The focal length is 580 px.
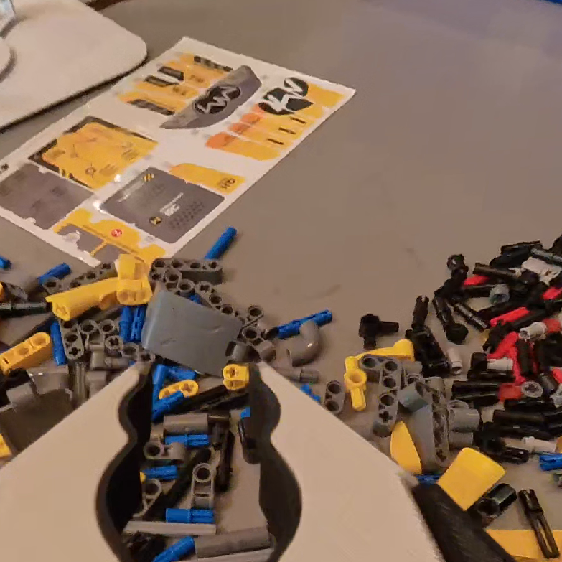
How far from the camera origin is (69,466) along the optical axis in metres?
0.089

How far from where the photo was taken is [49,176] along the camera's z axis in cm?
31.9

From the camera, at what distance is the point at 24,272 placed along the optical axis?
244 mm

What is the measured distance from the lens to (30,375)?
215 mm

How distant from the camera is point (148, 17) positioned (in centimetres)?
45.4
